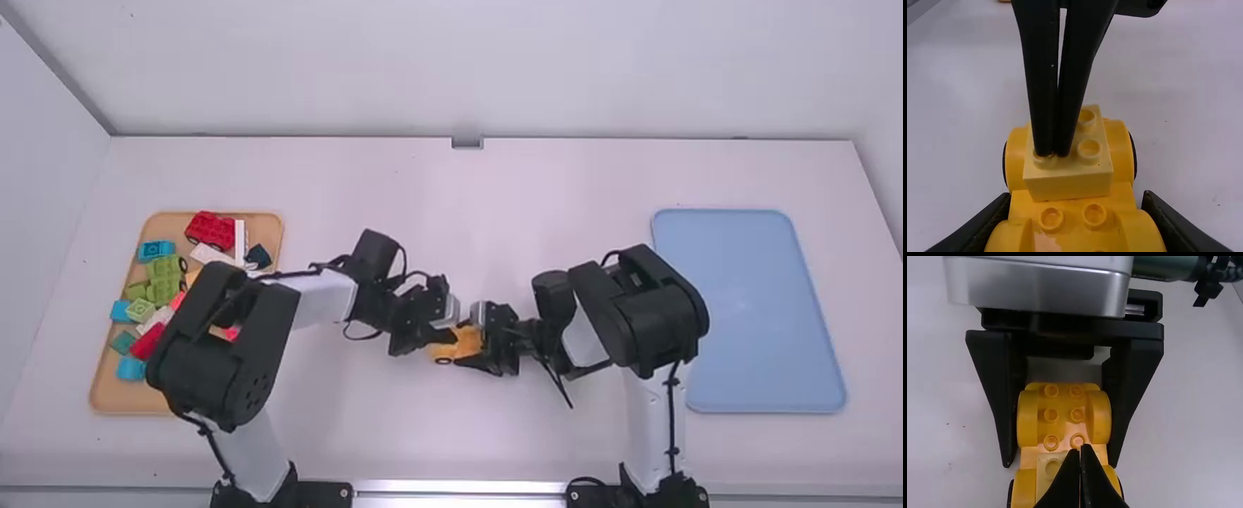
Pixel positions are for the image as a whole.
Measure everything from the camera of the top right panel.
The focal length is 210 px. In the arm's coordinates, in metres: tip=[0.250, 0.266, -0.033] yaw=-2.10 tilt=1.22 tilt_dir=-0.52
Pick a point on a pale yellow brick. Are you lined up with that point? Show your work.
Pale yellow brick: pixel (1067, 183)
Going straight down, the gripper lands at: (1077, 203)
Offset right in the picture ≈ -0.003 m
Offset up in the picture ≈ -0.004 m
Picture right, in the arm's axes = (cos(yaw), sin(yaw)) = (cos(-2.10), sin(-2.10)) = (-0.505, -0.863)
Picture up, in the arm's axes = (-sin(yaw), cos(yaw)) = (0.863, -0.505)
Move = offset right × picture right + offset up × picture up = -0.003 × (-0.505, -0.863) + (-0.004) × (0.863, -0.505) = (-0.002, 0.005) m
Target = tip + move = (0.250, 0.266) + (-0.002, 0.005) = (0.248, 0.271) m
Length of the move = √((-0.002)² + 0.005²) = 0.005 m
Lined up (within 0.02 m)? 0.005 < 0.02, so yes
